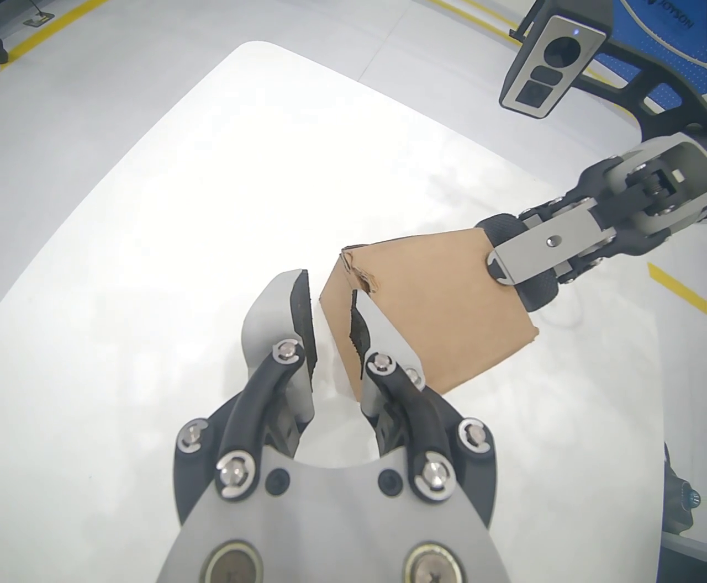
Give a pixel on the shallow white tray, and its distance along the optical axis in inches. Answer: Not in view
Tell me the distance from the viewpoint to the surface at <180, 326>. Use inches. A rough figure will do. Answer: 7 in
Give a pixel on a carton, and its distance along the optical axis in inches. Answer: <436, 309>, 5 in
